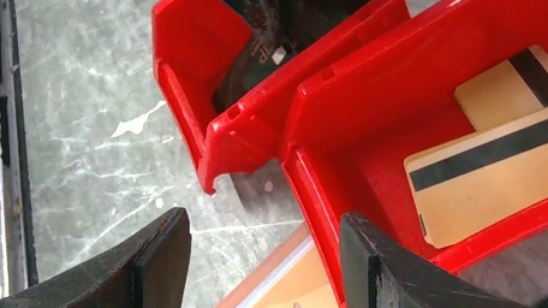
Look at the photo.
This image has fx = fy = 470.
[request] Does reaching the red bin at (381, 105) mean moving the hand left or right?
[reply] Right.
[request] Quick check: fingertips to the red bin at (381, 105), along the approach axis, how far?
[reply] Around 4.7 in.
